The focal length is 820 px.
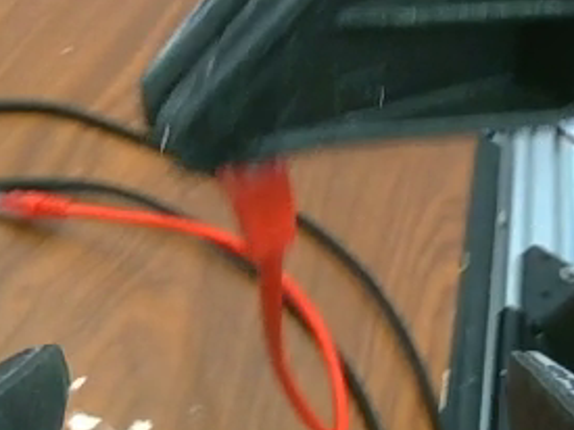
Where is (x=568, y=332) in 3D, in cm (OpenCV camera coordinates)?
(17.5, 7.3, 49.6)

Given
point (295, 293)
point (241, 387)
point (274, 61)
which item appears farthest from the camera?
point (295, 293)

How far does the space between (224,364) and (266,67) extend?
0.300 metres

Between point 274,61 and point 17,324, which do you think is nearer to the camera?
point 274,61

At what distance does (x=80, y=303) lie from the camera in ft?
1.323

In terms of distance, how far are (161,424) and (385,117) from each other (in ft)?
0.875

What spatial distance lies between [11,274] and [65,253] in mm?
32

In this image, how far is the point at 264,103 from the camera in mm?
141

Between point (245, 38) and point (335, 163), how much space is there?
440 millimetres

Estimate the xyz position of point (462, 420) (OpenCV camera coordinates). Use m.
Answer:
(0.102, 0.120, 0.466)

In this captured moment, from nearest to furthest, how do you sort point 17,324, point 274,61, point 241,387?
point 274,61, point 17,324, point 241,387

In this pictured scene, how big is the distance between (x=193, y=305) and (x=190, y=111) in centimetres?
30.7

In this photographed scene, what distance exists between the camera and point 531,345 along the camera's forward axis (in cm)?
51.9

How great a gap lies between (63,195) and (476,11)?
1.106ft

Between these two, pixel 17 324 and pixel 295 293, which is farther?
pixel 295 293

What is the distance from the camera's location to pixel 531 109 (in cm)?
15.8

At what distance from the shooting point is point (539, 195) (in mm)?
665

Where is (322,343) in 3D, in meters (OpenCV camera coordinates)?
(0.020, 0.070, 0.444)

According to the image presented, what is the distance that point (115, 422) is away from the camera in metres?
0.371

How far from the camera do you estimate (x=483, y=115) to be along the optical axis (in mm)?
156

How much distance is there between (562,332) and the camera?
499 millimetres

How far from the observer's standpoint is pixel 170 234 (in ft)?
1.506
